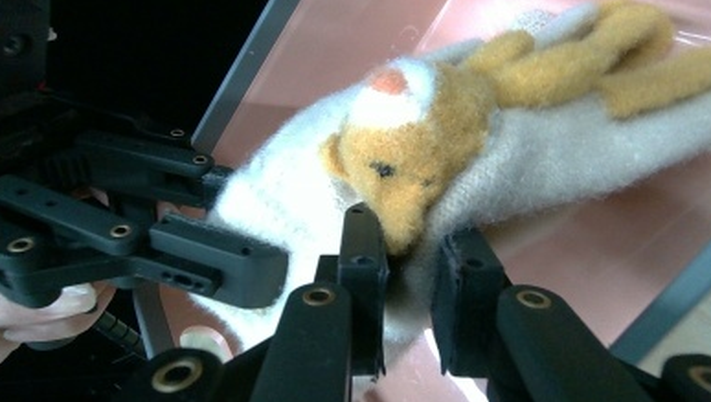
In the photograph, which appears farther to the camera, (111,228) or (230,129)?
(230,129)

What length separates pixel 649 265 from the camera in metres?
0.14

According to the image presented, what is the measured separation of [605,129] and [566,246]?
0.268 ft

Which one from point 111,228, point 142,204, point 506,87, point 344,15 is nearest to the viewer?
point 506,87

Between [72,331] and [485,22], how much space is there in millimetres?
250

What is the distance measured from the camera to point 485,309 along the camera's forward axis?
0.07 meters

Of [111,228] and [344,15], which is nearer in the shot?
[111,228]

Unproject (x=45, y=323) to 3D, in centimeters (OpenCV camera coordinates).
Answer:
(-12.8, 5.1, 16.6)

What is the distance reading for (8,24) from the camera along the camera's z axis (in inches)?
5.19

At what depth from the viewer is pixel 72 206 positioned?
0.12 metres

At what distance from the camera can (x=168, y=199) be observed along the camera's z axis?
160 millimetres

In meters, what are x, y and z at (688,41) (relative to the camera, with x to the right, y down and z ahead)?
(0.128, -0.062, 0.151)

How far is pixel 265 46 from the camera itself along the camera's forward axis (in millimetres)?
196

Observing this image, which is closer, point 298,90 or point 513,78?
point 513,78

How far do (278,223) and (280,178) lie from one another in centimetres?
1.4

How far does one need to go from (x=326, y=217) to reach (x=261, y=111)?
0.11 metres

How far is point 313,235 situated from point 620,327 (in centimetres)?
11.7

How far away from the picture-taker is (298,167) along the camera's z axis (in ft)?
0.41

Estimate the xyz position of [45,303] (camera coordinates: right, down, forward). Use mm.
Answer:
(-88, 29, 113)

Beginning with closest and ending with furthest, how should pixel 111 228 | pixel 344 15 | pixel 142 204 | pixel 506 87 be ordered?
1. pixel 506 87
2. pixel 111 228
3. pixel 142 204
4. pixel 344 15

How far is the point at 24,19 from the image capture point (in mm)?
135

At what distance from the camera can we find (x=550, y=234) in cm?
16.7
